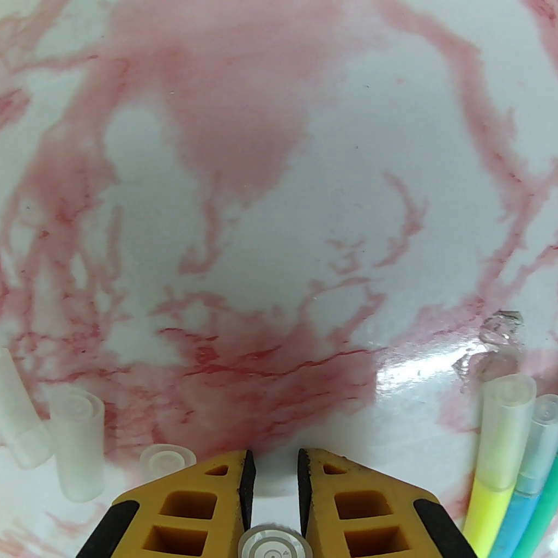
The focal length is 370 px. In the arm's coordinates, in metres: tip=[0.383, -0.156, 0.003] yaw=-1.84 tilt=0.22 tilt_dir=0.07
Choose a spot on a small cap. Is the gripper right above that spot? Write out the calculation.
Small cap: at (265, 541)
Going straight down, the gripper lands at: (253, 451)
Error right in the image ≈ 0.004 m
Error up in the image ≈ 0.007 m, ignoring height (the point only appears below the landing spot because of the viewpoint)
Image right, in the arm's axes = (cos(yaw), sin(yaw)) = (cos(-1.84), sin(-1.84)) = (-0.266, -0.964)
Image up, in the arm's axes = (-sin(yaw), cos(yaw)) = (0.964, -0.266)
Move = error right × image right + error up × image up = 0.004 × (-0.266, -0.964) + 0.007 × (0.964, -0.266) = (0.006, -0.006) m
Target = tip + move = (0.383, -0.156) + (0.006, -0.006) = (0.389, -0.162) m
Length of the move = √(0.006² + (-0.006)²) = 0.008 m
Lined up (within 0.02 m)? 0.008 < 0.02, so yes
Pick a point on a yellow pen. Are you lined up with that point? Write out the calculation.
Yellow pen: at (508, 396)
Going straight down, the gripper lands at: (253, 451)
Error right in the image ≈ 0.067 m
Error up in the image ≈ 0.019 m
Image right, in the arm's axes = (cos(yaw), sin(yaw)) = (cos(-1.84), sin(-1.84)) = (-0.266, -0.964)
Image up, in the arm's axes = (-sin(yaw), cos(yaw)) = (0.964, -0.266)
Move = error right × image right + error up × image up = 0.067 × (-0.266, -0.964) + 0.019 × (0.964, -0.266) = (0.000, -0.070) m
Target = tip + move = (0.383, -0.156) + (0.000, -0.070) = (0.383, -0.226) m
Length of the move = √(0.000² + (-0.070)²) = 0.070 m
Lined up (within 0.02 m)? 0.070 ≥ 0.02, so no
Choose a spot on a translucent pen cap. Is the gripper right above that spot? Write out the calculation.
Translucent pen cap: at (549, 419)
Going straight down, the gripper lands at: (253, 451)
Error right in the image ≈ 0.089 m
Error up in the image ≈ 0.008 m
Image right, in the arm's axes = (cos(yaw), sin(yaw)) = (cos(-1.84), sin(-1.84)) = (-0.266, -0.964)
Image up, in the arm's axes = (-sin(yaw), cos(yaw)) = (0.964, -0.266)
Move = error right × image right + error up × image up = 0.089 × (-0.266, -0.964) + 0.008 × (0.964, -0.266) = (-0.016, -0.088) m
Target = tip + move = (0.383, -0.156) + (-0.016, -0.088) = (0.367, -0.244) m
Length of the move = √((-0.016)² + (-0.088)²) = 0.089 m
Lined up (within 0.02 m)? 0.089 ≥ 0.02, so no
